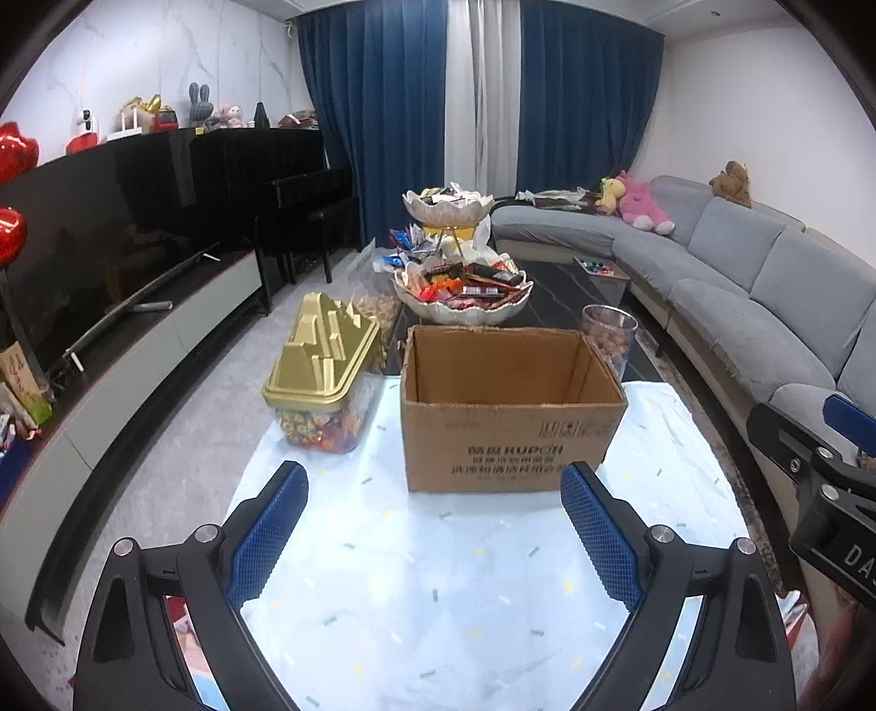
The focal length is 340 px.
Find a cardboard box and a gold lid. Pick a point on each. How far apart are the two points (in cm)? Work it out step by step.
Cardboard box: at (500, 408), depth ≈ 30.7 cm
Gold lid: at (317, 366), depth ≈ 39.8 cm
Gap in the image plane ≈ 20.8 cm
Depth gap = 39.8 - 30.7 = 9.1 cm
Total distance = sqrt(gap in the image plane^2 + depth gap^2) = sqrt(20.8^2 + 9.1^2) = 22.7 cm
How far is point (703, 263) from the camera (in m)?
1.415
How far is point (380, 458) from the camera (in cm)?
44.6
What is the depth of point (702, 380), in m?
1.146
